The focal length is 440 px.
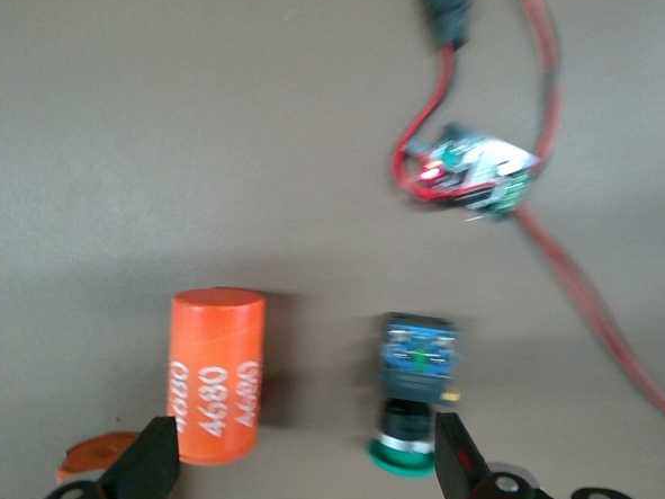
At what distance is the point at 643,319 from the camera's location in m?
0.230

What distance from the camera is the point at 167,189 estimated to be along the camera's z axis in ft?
0.808

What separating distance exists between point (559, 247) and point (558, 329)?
4.5cm

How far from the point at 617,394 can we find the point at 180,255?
0.255m

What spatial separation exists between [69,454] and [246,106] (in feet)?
0.719

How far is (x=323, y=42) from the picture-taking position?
0.766 feet

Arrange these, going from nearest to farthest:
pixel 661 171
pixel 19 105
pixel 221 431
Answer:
1. pixel 221 431
2. pixel 661 171
3. pixel 19 105

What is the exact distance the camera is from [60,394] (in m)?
0.261

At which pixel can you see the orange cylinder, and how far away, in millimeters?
(215, 373), 200 millimeters

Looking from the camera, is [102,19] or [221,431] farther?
[102,19]

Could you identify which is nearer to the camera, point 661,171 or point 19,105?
point 661,171

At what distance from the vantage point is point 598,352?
0.765 feet

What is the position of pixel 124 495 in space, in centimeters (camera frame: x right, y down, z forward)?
(-5.5, 6.4, 11.3)

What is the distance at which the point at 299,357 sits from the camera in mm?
247

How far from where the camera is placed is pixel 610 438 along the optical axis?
236mm

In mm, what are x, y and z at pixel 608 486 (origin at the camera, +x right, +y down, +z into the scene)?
(154, 132, 238)

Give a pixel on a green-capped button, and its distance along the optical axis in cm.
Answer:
(413, 395), 21.9 cm

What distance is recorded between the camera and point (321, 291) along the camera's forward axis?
243 mm

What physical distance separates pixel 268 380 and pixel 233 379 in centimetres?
4.9
